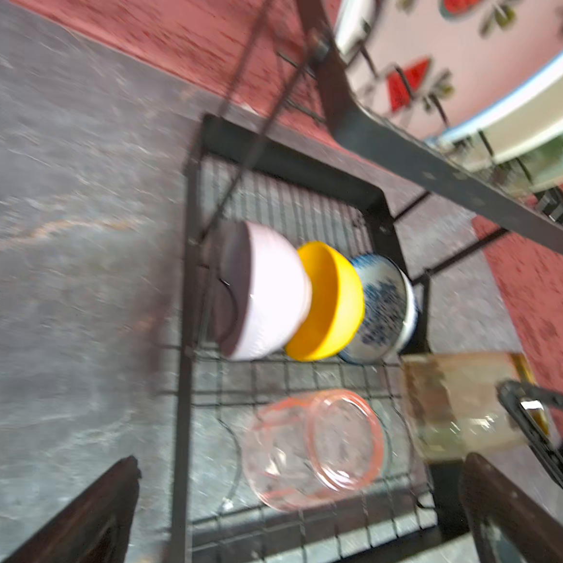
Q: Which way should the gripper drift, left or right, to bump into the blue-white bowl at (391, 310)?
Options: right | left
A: right
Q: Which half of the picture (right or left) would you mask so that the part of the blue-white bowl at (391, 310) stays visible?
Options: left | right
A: left
